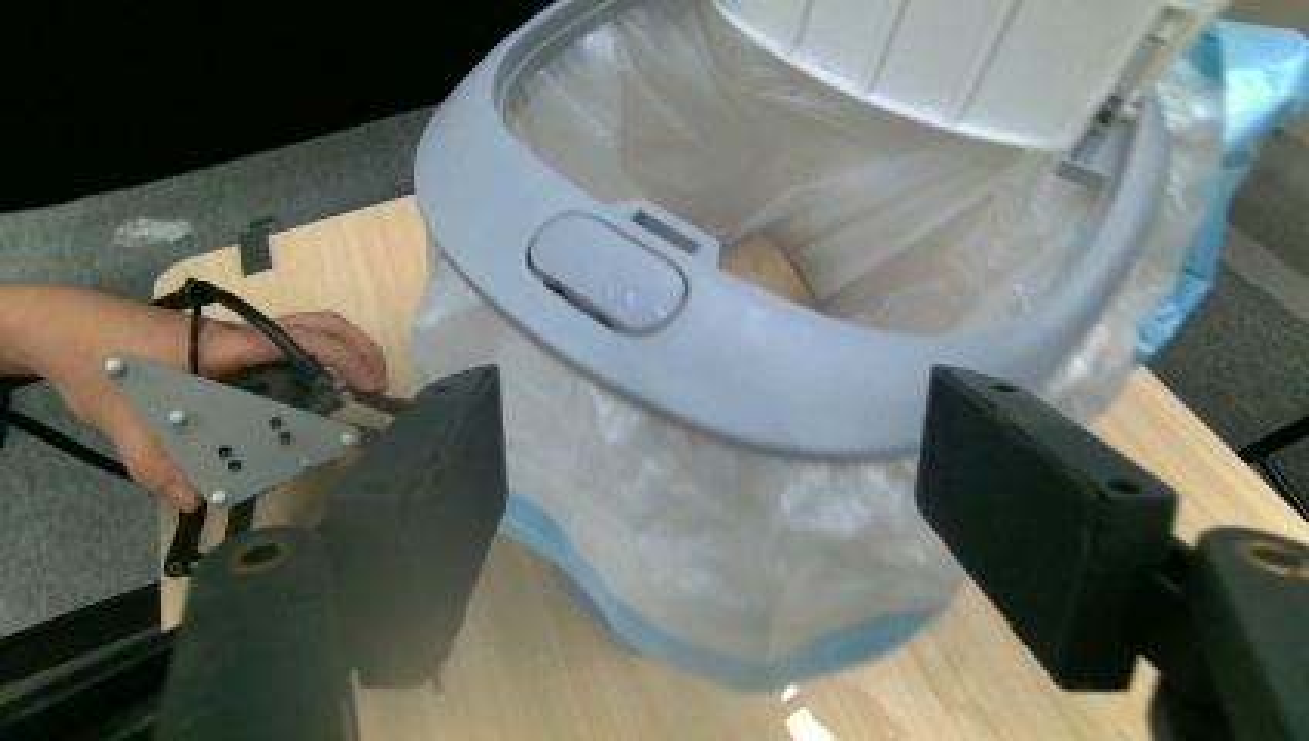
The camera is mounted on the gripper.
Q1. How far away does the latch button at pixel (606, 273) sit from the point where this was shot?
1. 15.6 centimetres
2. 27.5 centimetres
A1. 1. 15.6 centimetres

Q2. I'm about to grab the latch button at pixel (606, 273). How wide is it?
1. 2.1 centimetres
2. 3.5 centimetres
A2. 1. 2.1 centimetres

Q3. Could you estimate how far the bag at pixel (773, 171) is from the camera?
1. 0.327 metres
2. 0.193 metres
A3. 1. 0.327 metres

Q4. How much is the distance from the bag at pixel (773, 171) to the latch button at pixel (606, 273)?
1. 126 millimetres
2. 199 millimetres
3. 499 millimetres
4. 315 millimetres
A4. 2. 199 millimetres

